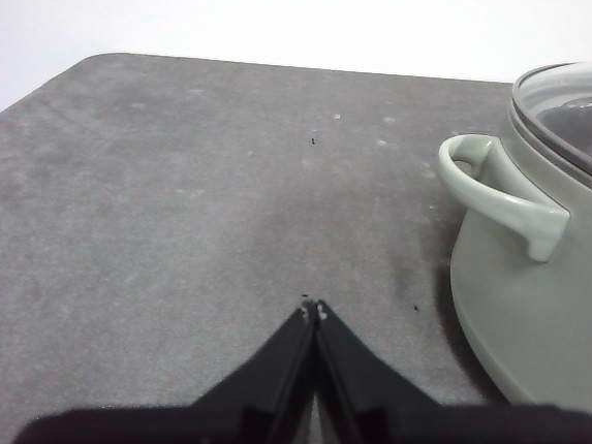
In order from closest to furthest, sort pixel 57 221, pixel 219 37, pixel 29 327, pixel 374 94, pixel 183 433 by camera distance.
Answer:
1. pixel 183 433
2. pixel 29 327
3. pixel 57 221
4. pixel 374 94
5. pixel 219 37

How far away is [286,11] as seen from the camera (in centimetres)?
69.3

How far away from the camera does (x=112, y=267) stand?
0.320 metres

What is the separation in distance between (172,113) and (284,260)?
298 mm

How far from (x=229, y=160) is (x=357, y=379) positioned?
0.389 m

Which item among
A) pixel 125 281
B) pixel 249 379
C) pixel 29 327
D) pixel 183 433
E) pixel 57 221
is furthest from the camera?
pixel 57 221

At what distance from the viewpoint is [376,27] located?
0.704 metres

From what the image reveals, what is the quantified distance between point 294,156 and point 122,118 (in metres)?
0.205

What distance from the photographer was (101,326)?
277mm

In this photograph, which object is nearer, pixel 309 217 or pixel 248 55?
pixel 309 217

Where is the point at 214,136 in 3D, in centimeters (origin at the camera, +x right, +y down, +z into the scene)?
(-8.6, -9.1, 50.2)

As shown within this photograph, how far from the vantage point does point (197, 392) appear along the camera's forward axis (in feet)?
0.798

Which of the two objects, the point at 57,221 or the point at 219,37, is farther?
the point at 219,37

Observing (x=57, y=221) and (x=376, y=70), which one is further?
(x=376, y=70)

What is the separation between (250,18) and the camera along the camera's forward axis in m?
0.700

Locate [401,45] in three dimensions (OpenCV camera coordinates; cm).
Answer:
(16.3, -27.2, 72.0)

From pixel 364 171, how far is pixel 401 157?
54 mm

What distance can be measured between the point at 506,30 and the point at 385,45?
182mm

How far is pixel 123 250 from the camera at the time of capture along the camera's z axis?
13.27 inches

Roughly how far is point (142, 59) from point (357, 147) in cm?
41.0

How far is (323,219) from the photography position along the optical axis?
38.0 cm

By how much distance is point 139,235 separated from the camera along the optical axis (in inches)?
13.86

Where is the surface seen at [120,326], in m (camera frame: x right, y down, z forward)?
(-0.102, 0.061, 0.278)
